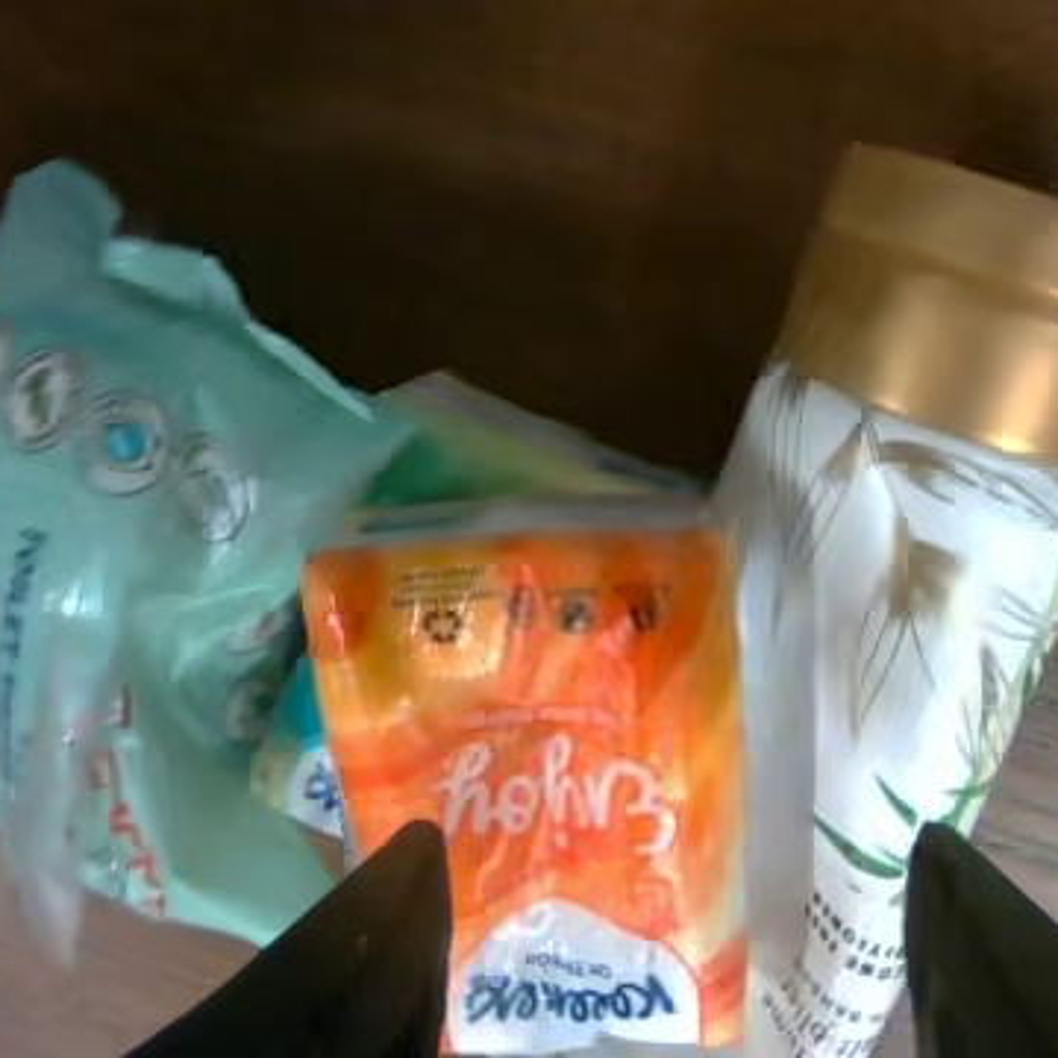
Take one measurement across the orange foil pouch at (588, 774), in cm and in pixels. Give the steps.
True size ~ 5.0 cm
Edges: (341, 786), (741, 768)
Size in pixels = sqrt((741 - 341)**2 + (786 - 768)**2) = 400 px
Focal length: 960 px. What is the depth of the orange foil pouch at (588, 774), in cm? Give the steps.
Distance = focal length * true size / size in pixels = 960 * 5.0 / 400 = 12.0 cm
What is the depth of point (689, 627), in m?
0.111
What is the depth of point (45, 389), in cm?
12.6
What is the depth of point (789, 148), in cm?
14.8
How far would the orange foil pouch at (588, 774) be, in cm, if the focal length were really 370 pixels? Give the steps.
Distance = focal length * true size / size in pixels = 370 * 5.0 / 400 = 4.6 cm
